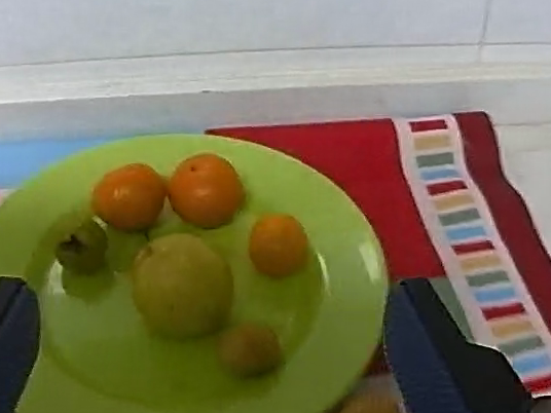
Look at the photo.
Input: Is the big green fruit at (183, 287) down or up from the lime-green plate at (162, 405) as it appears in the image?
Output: Up
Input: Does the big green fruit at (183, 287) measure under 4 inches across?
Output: Yes
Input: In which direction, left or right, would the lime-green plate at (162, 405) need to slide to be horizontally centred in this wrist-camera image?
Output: Right
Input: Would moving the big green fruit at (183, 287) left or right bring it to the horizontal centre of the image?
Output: Right
